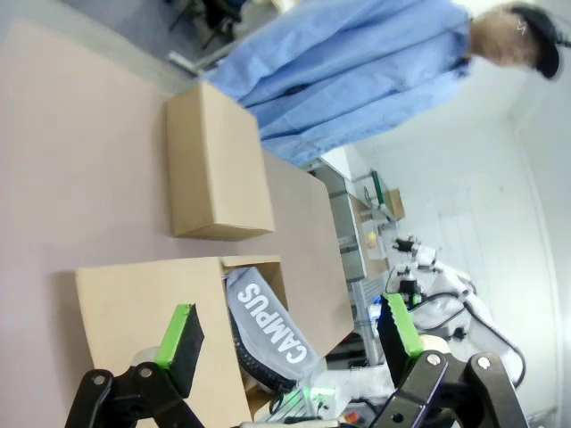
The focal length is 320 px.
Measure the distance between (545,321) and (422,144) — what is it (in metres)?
2.76

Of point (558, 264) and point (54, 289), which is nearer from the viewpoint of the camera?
point (54, 289)

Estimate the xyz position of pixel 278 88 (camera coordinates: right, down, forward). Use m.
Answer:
(-0.016, -0.315, 0.741)

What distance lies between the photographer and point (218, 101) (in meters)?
0.51

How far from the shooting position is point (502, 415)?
0.06m

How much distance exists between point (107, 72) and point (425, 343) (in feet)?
1.70

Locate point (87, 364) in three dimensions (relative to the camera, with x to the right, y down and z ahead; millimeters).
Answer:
(-222, 163, 290)

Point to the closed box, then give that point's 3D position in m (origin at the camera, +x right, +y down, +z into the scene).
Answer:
(215,164), at (-0.104, -0.081, 0.468)

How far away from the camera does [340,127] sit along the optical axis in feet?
2.73

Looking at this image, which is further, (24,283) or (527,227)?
(527,227)

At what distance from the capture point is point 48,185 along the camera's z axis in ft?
0.99

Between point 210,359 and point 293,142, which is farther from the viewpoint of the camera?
point 293,142

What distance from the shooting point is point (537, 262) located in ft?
9.88

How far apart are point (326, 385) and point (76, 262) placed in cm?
96.0

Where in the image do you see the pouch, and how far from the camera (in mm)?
(267,326), 504 mm

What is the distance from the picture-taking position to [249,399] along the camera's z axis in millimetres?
457

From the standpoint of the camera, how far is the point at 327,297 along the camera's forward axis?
984mm

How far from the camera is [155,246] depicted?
438 mm

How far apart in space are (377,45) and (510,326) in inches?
153.11
